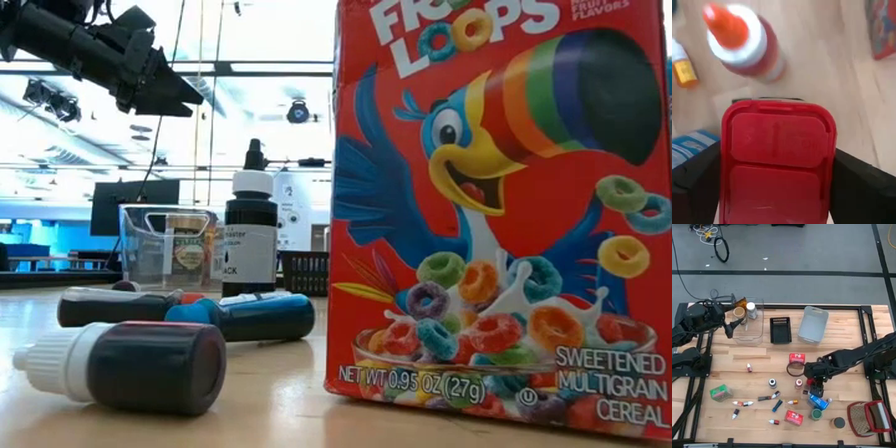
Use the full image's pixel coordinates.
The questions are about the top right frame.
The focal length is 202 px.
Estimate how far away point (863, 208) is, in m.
0.06
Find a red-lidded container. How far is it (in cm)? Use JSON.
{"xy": [776, 163], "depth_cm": 8.4}
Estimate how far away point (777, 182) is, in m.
0.08
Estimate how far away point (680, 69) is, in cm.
18.9
